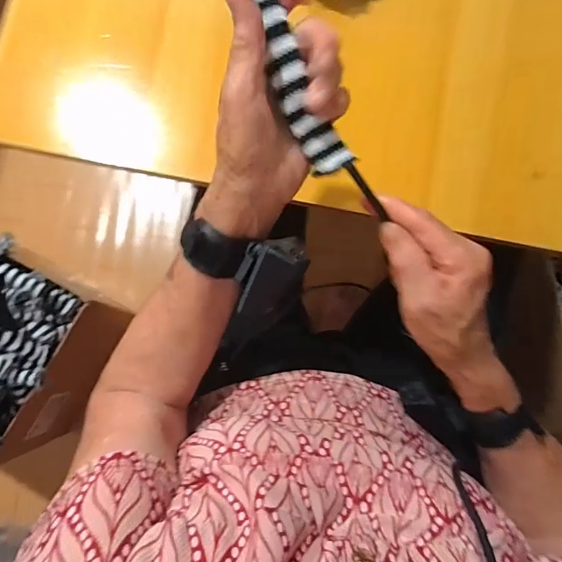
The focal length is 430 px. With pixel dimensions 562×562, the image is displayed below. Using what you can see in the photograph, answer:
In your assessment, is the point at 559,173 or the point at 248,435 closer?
the point at 248,435

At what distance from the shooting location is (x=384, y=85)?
17.50 inches

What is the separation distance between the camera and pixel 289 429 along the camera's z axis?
1.081 ft

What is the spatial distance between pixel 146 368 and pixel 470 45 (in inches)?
17.84

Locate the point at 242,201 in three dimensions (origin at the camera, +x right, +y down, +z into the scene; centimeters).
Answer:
(-2.7, -5.3, 29.1)

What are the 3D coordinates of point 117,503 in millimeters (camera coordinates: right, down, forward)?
(-93, 126, 239)

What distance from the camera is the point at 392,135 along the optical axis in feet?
1.460

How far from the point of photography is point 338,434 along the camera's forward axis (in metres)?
0.342

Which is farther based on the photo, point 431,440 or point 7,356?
point 7,356

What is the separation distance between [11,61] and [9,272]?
1.017ft

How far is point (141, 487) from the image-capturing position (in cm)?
25.7

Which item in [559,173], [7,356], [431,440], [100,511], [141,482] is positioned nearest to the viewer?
[100,511]

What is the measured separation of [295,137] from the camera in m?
0.289

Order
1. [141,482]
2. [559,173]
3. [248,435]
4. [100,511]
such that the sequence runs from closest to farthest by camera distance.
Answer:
[100,511], [141,482], [248,435], [559,173]

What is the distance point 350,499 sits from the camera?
292 mm

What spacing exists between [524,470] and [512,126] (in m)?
0.320

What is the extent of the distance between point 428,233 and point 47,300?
1.949ft

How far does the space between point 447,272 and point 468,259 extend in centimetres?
1.5

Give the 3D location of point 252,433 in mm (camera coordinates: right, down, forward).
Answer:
(-22, 112, 315)

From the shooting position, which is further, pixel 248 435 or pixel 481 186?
pixel 481 186

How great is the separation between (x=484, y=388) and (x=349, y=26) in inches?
14.61

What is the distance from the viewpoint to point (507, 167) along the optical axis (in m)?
0.444

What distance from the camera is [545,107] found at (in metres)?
0.436
